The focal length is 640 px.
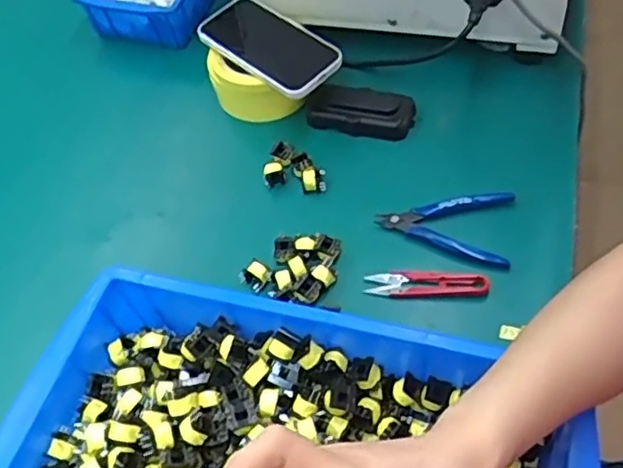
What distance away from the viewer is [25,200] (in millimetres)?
693

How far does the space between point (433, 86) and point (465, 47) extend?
0.060 metres

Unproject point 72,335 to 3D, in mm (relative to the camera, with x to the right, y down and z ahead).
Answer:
(-164, 70, 453)

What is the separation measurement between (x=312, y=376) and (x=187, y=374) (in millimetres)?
89

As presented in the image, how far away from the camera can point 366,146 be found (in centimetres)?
64.2

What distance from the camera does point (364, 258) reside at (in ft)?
1.827

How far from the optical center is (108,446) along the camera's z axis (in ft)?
1.405

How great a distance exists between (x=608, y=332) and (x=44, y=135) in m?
0.582

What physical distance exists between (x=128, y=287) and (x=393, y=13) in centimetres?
38.2

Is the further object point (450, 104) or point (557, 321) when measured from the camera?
point (450, 104)

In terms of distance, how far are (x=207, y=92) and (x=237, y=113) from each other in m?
0.058

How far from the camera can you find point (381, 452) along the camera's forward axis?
312 mm

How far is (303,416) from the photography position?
0.441 meters

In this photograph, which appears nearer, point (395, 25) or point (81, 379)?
point (81, 379)

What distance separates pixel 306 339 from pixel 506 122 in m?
0.353

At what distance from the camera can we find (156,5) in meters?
0.688

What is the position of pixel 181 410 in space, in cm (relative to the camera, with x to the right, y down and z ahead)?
(-8.6, 11.7, 43.4)

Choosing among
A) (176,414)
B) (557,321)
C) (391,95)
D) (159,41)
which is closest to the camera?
(557,321)

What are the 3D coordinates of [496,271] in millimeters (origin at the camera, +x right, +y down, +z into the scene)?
(157, 32, 539)

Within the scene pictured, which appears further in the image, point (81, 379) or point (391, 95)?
point (391, 95)

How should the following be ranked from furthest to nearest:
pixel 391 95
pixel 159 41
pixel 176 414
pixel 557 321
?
pixel 159 41 > pixel 391 95 > pixel 176 414 > pixel 557 321

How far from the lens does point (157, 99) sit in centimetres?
70.7

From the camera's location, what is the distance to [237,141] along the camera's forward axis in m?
0.662
